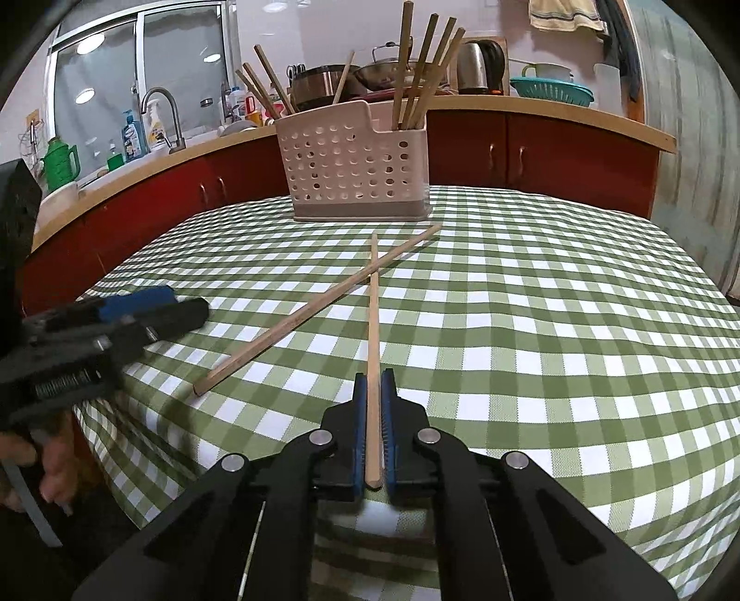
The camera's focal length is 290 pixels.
camera depth of point column 200, row 207 - 69cm
the beige perforated utensil holder depth - 30cm
point column 469, row 409 z distance from camera - 12cm
pixel of the table - column 554, row 324
pixel of the sink tap - column 176, row 120
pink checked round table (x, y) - pink checked round table not found
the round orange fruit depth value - not in frame
pixel of the loose chopstick - column 287, row 325
